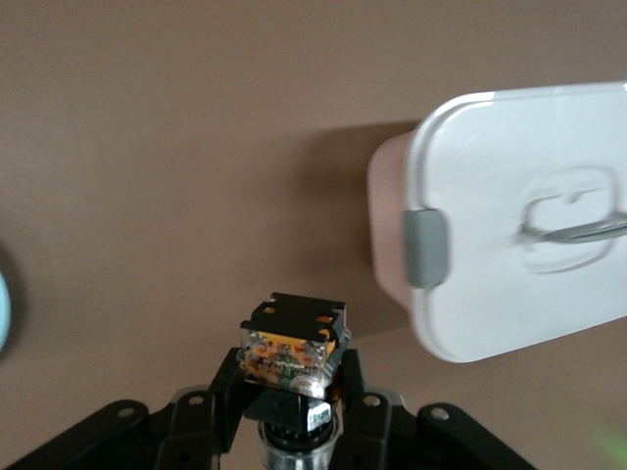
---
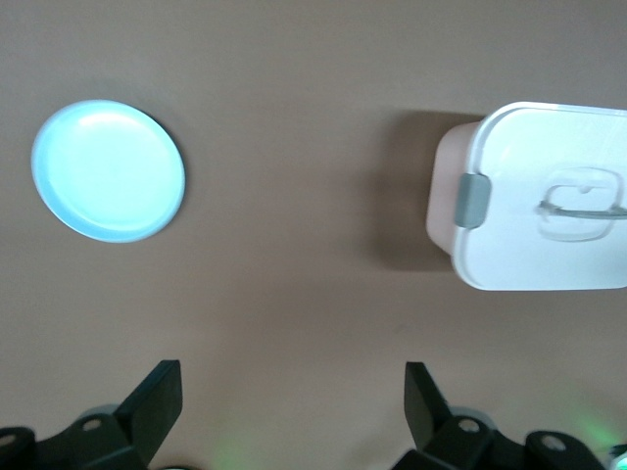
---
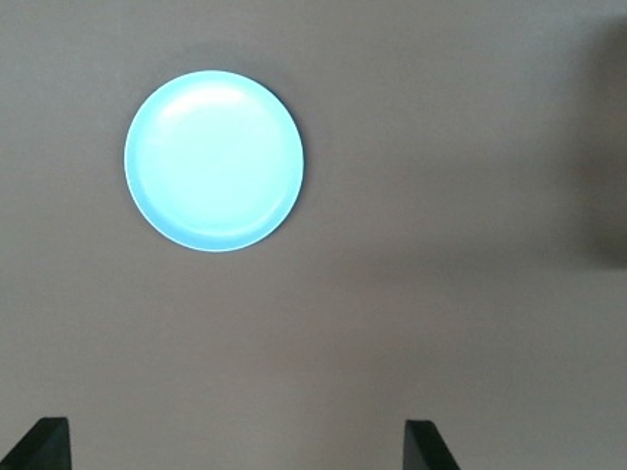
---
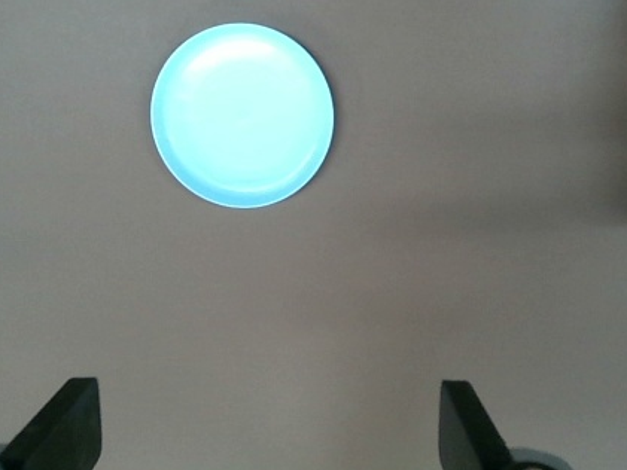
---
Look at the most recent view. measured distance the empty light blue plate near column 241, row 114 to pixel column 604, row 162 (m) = 0.372
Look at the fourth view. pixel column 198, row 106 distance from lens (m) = 0.580
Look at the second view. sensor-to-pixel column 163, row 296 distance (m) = 0.575
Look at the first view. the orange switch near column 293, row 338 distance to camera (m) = 0.123
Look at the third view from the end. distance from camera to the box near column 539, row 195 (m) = 0.471
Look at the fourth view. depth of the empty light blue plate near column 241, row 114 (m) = 0.581
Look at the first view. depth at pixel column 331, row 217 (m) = 0.443
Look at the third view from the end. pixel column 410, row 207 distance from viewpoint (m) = 0.608
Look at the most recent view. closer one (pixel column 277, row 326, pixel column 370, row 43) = pixel column 370, row 43
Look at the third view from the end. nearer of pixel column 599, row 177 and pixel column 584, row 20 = pixel column 599, row 177
